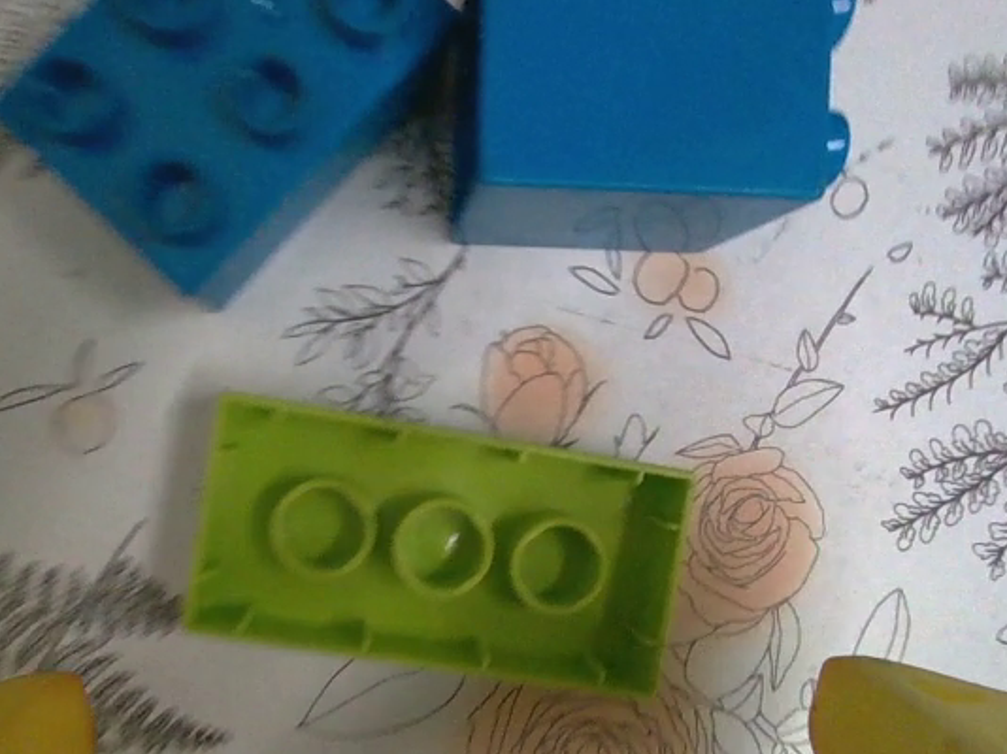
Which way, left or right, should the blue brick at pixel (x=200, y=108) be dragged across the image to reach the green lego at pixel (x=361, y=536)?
right

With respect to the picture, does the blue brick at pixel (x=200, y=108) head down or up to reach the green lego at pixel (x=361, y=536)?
down

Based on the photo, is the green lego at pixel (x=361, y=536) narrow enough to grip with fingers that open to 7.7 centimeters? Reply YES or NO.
YES

